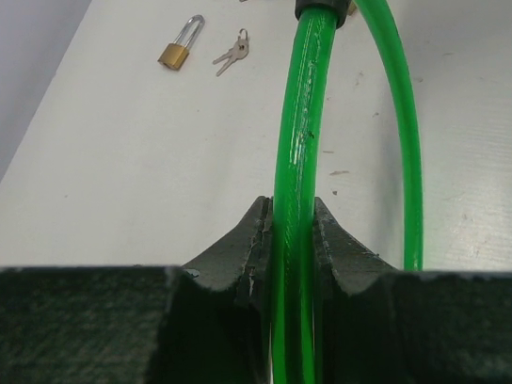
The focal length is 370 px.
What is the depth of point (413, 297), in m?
0.03
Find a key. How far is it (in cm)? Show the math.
Position in the image: (239, 52)
Endpoints: (217, 73), (248, 37)
Span in pixels = sqrt((248 - 217)^2 + (73 - 37)^2) = 48 px
Real span ≈ 5.0 cm
Depth = focal length * real span / span in pixels = 370 * 5.0 / 48 = 38.5 cm
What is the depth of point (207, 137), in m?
0.36
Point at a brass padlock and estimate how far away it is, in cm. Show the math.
Position in the image: (176, 52)
Endpoints: (166, 67), (201, 15)
Span in pixels = sqrt((201 - 166)^2 + (67 - 15)^2) = 63 px
Real span ≈ 7.5 cm
Depth = focal length * real span / span in pixels = 370 * 7.5 / 63 = 44.0 cm
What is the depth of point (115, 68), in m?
0.47
